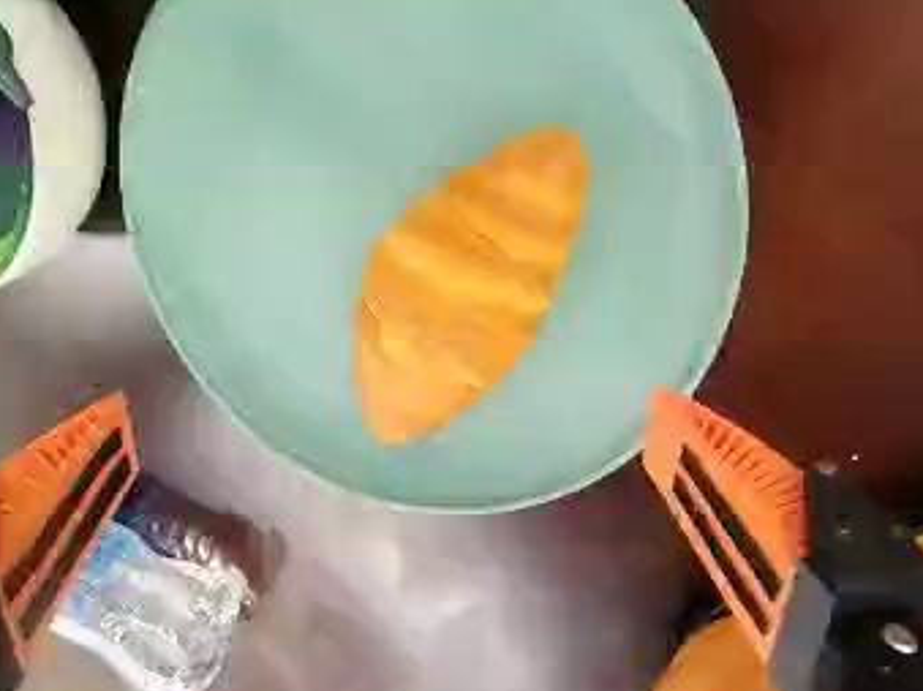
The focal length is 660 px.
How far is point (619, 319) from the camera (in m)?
0.239
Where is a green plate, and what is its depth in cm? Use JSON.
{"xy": [309, 12], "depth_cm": 25.2}
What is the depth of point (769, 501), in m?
0.134
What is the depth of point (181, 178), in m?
0.293
